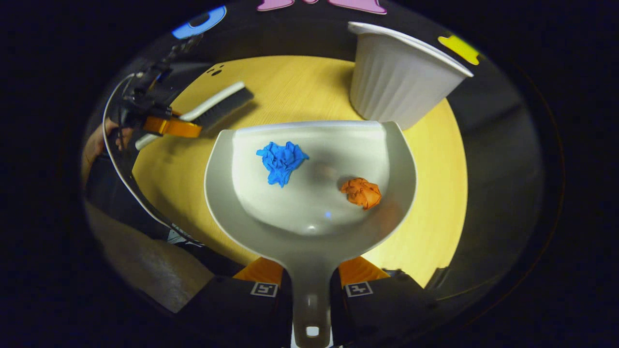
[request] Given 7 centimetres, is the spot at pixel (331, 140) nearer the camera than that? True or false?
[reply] false
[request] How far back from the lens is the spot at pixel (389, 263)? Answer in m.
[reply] 0.196 metres
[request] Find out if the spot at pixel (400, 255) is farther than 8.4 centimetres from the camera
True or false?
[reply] true
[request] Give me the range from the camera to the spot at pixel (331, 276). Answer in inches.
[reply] 3.3 inches
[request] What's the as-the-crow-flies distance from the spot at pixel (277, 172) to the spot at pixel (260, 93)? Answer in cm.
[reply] 26.3 centimetres
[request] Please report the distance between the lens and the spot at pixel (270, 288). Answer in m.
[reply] 0.063 metres
